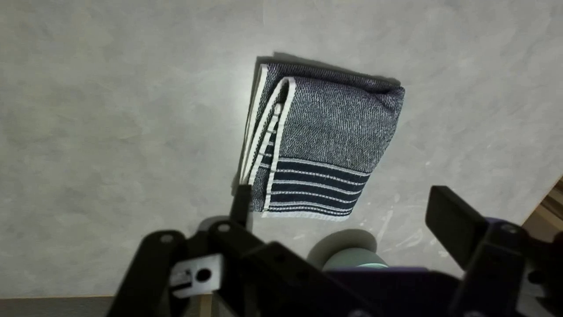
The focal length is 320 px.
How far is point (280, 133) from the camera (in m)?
0.441
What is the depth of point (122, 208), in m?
0.516
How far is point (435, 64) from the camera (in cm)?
49.0
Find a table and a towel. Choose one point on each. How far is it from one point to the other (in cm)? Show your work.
Table: pixel (110, 132), depth ≈ 44.4 cm
Towel: pixel (334, 128), depth ≈ 46.4 cm
Gap across the image ≈ 31.1 cm
Depth gap = 46.4 − 44.4 = 2.0 cm
Straight-line distance = √(gap across the image² + depth gap²) = √(31.1² + 2.0²) = 31.2 cm
